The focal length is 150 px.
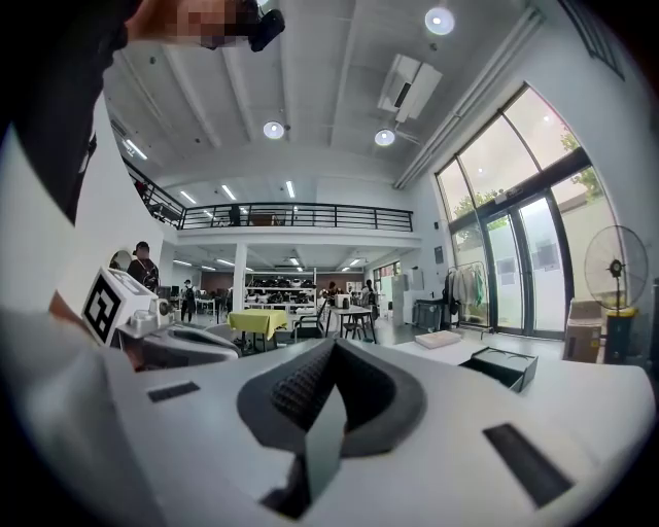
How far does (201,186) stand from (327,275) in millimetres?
7168

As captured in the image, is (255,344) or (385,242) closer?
(255,344)

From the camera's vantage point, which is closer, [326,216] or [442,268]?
[442,268]

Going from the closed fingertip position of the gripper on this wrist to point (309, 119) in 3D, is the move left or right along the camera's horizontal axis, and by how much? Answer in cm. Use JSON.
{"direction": "left", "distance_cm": 79.4}

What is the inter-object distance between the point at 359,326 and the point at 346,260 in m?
4.050

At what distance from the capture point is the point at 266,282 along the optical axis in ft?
13.596

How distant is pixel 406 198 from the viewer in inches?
207.08

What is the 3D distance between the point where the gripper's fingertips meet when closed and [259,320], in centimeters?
235.2

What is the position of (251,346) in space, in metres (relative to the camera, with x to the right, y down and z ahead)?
(-1.559, 1.606, 2.515)

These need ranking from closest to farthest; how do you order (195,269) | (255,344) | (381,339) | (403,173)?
(255,344) < (381,339) < (403,173) < (195,269)

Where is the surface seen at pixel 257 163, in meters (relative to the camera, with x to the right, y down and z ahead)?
(-2.693, -3.447, 4.615)

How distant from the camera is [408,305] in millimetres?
4486

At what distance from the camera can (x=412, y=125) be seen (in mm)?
3498

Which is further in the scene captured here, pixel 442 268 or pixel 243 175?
pixel 243 175

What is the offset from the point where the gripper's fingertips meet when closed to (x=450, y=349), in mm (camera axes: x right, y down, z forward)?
(667, 451, 589)

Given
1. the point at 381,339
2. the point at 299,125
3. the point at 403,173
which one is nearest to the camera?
the point at 381,339

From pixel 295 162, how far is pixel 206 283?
6714 millimetres

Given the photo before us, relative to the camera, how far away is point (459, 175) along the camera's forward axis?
3206 millimetres

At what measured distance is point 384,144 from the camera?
3689mm

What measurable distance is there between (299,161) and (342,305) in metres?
4.938

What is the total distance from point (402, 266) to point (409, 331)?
109.56 inches

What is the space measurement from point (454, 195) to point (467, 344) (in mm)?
4414

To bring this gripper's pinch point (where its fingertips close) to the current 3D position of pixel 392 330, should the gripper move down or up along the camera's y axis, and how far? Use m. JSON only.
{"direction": "down", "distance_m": 1.858}

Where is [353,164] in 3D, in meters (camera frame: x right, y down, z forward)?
(0.683, -3.488, 5.043)

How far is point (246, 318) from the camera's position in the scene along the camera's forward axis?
2053 millimetres

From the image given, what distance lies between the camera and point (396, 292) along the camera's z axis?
521.9cm

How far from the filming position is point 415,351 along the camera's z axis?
749mm
